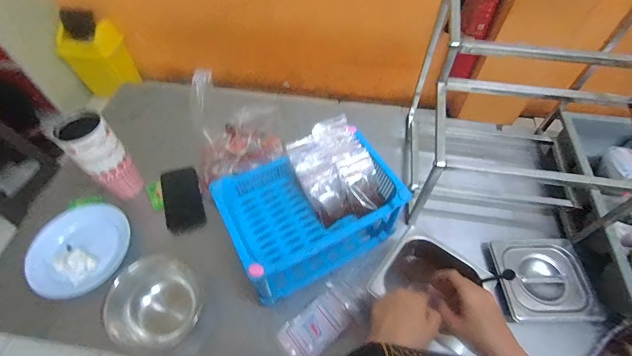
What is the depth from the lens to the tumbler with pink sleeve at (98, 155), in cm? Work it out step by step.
Edge pixels: (67, 116), (134, 197)
Real size across the view: about 22.5 cm
Size in pixels = sqrt((134 - 67)^2 + (197 - 116)^2) = 105 px
Focal length: about 330 px
Depth = focal length * real size / size in pixels = 330 * 22.5 / 105 = 70.7 cm
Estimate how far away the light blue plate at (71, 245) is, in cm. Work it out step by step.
Edge pixels: (26, 251), (127, 251)
Real size across the view: about 21.3 cm
Size in pixels = 127 - 26 = 101 px
Depth = focal length * real size / size in pixels = 330 * 21.3 / 101 = 69.6 cm
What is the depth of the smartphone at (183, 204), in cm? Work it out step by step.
Edge pixels: (175, 169), (188, 232)
Real size across the view: about 14.7 cm
Size in pixels = sqrt((188 - 175)^2 + (232 - 169)^2) = 64 px
Depth = focal length * real size / size in pixels = 330 * 14.7 / 64 = 75.8 cm
